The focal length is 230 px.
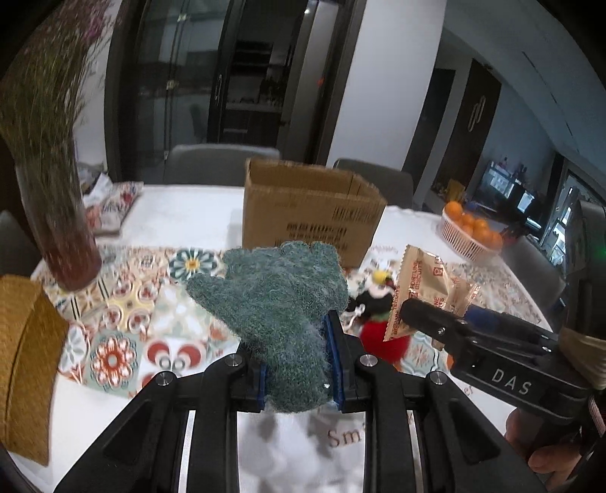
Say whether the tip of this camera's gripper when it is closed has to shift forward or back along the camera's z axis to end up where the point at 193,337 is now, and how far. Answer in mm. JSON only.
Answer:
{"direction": "forward", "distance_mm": 151}

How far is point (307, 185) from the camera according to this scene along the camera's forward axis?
1.536 ft

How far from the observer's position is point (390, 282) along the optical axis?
15.97 inches

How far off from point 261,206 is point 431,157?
119.51 inches

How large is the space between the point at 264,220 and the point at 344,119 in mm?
1273

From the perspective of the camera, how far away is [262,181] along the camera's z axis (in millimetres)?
444

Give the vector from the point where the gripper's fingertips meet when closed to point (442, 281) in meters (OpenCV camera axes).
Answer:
(0.097, -0.019, 0.007)

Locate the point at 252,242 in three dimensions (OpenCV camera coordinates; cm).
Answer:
(-7.7, -2.4, 37.0)

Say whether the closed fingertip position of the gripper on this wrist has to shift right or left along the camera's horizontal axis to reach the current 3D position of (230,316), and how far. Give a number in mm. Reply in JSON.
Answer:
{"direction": "left", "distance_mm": 33}

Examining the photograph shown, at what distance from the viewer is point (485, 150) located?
214.2cm

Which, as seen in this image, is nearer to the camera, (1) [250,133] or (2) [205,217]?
(2) [205,217]

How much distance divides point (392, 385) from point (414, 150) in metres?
3.449

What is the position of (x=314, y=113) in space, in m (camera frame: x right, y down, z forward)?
(0.103, -1.019, 1.422)

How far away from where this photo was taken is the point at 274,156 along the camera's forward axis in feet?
2.150

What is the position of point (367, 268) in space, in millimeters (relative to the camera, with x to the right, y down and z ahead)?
(139, 22, 470)

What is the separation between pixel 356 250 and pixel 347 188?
15.5cm

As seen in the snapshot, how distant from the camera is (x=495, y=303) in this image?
1.523ft

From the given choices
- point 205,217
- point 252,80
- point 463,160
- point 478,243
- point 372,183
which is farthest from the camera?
point 252,80

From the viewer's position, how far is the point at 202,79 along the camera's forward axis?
103.5 cm

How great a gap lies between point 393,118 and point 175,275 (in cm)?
157.2

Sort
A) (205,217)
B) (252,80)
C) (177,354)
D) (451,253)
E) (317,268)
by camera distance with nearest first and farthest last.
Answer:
(317,268) < (177,354) < (205,217) < (451,253) < (252,80)

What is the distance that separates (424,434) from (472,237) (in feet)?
2.408

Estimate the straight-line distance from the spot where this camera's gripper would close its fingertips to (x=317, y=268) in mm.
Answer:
38

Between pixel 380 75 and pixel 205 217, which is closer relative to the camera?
pixel 205 217

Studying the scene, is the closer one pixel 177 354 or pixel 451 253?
pixel 177 354

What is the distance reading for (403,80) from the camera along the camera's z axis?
3.571ft

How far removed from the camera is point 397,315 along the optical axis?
154 millimetres
